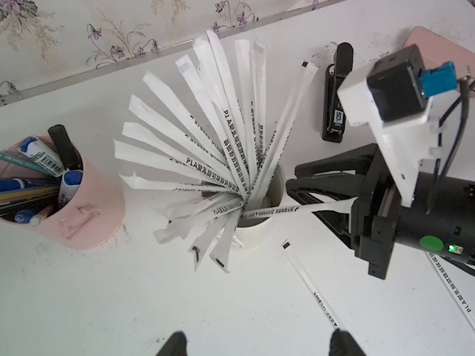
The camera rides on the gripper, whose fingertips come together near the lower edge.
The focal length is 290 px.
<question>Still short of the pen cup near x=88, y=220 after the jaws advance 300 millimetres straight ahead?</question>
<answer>no</answer>
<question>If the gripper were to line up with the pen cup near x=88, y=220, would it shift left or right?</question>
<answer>left</answer>
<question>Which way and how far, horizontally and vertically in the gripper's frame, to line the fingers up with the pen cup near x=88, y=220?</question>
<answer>left by 198 millimetres, down by 91 millimetres</answer>
